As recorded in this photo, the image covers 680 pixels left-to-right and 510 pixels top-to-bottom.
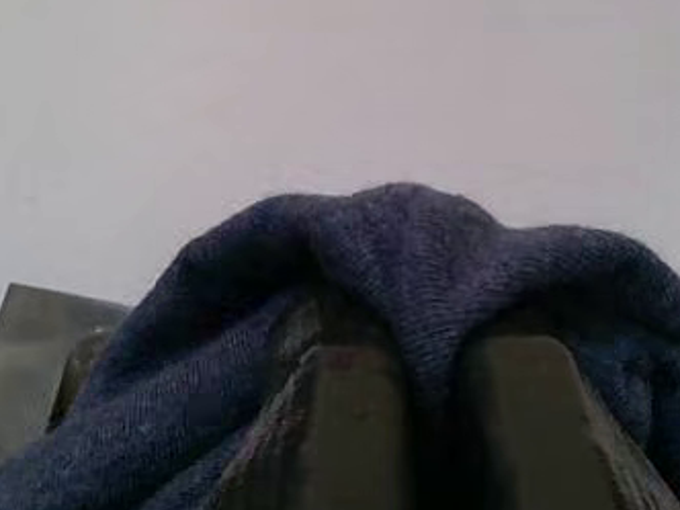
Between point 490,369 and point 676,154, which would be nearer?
point 490,369

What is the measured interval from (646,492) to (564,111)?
1.762 ft

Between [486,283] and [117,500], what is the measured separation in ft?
0.152

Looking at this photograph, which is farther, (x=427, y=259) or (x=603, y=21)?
(x=603, y=21)

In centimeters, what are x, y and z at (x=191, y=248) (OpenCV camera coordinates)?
(-2.0, -0.1, 11.0)

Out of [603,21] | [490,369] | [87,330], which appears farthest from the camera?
[603,21]

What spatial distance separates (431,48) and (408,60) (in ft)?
0.061

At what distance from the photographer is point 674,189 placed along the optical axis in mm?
546

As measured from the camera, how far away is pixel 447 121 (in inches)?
23.41

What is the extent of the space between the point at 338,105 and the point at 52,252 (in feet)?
0.885

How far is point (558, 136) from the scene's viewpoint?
570 mm

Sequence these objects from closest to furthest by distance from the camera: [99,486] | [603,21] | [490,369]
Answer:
[490,369] → [99,486] → [603,21]

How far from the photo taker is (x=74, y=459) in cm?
9.4

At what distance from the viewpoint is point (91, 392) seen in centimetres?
10.9

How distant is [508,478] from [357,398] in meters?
0.013

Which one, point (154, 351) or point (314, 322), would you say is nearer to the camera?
point (314, 322)

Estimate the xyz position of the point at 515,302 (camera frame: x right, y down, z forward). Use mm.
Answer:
(18, 5, 84)

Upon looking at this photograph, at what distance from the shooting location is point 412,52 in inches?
23.87

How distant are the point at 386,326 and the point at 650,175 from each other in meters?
0.516

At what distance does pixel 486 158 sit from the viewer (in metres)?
0.585

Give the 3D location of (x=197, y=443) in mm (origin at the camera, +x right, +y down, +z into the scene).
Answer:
(-16, 22, 96)

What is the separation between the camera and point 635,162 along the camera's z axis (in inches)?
21.82

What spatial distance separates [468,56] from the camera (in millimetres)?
594
